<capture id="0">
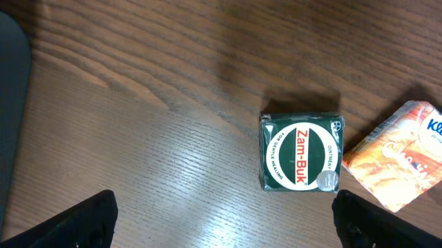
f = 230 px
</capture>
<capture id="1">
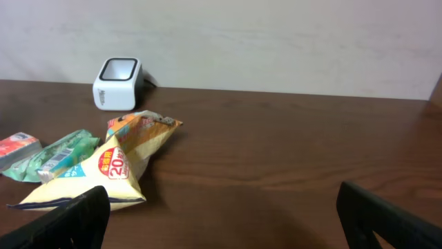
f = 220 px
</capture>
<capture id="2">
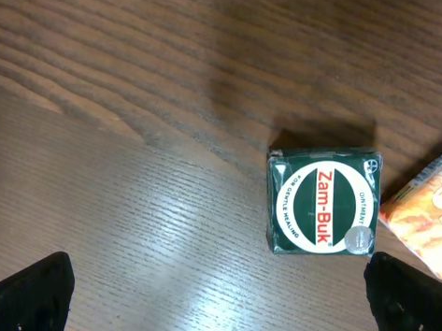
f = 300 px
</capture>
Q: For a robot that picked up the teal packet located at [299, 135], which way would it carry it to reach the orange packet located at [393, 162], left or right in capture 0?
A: Right
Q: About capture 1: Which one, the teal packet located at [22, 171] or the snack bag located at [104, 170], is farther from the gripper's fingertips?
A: The teal packet
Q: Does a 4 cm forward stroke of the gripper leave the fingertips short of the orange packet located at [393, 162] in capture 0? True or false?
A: True
